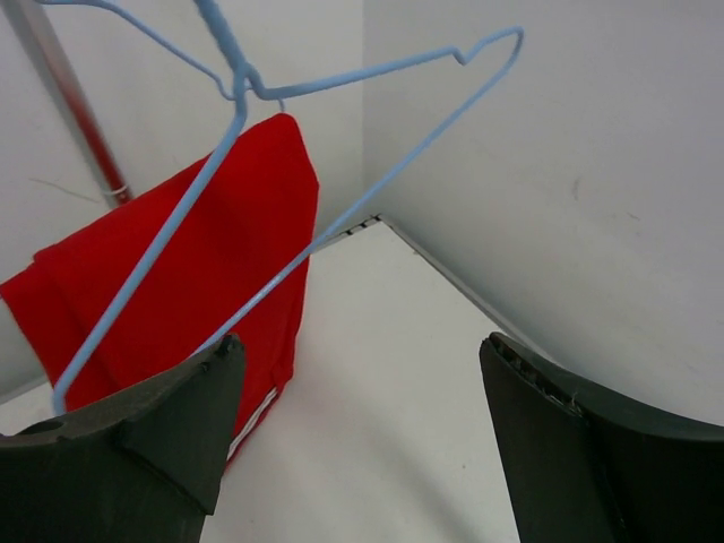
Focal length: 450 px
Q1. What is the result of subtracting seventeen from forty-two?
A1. Subtracting seventeen from forty-two gives twenty-five.

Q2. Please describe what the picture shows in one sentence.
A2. Two dark gripper fingers are seen in front of light blue hangers and a folded red cloth item, with pale surfaces behind them.

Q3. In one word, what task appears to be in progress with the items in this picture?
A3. Hanging

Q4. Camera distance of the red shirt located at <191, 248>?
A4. about 306 mm

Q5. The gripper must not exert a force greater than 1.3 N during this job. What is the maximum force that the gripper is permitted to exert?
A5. 1.3 N

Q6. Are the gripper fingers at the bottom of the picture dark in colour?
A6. Yes, they are dark.

